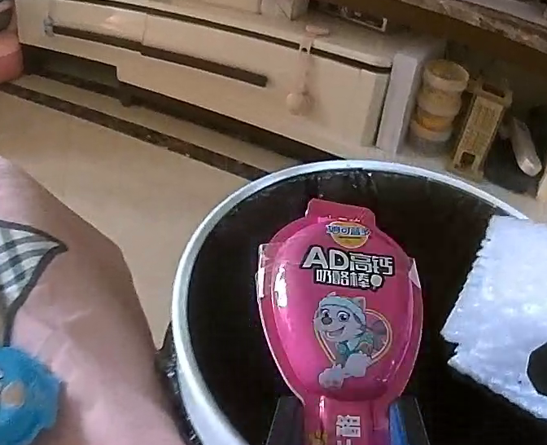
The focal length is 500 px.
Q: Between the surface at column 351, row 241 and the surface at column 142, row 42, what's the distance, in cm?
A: 114.8
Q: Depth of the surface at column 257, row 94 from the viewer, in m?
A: 1.068
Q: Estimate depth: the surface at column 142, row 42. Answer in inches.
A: 44.8
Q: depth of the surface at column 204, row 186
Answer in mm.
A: 1067
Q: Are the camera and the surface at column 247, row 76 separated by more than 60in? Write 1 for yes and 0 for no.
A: 0
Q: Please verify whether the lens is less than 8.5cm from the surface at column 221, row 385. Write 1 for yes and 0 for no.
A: 0
